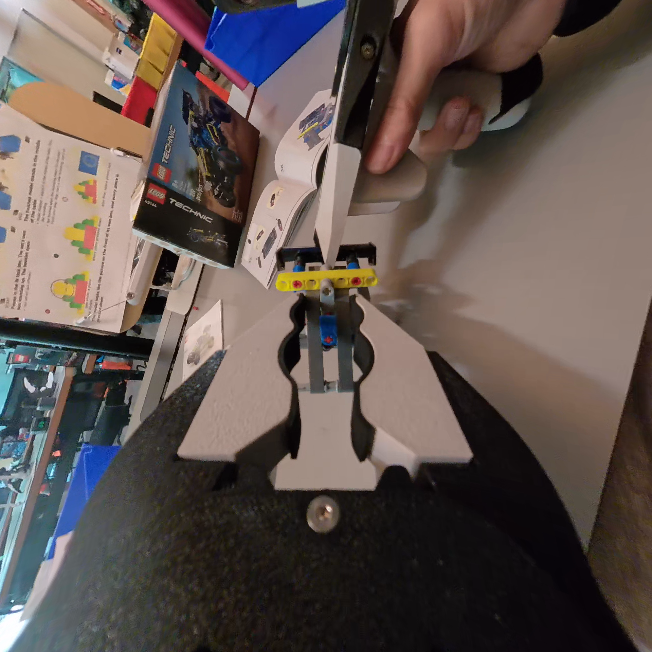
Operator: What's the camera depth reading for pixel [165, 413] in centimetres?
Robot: About 7.3 cm from the camera.
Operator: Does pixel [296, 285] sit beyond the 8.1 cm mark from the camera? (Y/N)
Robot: Y
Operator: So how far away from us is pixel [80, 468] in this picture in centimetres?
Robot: Its depth is about 45.1 cm.
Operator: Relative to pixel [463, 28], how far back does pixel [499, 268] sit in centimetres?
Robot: My estimate is 4.9 cm.
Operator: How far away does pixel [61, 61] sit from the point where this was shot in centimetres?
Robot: Pixel [61, 61] sits about 469.6 cm away.
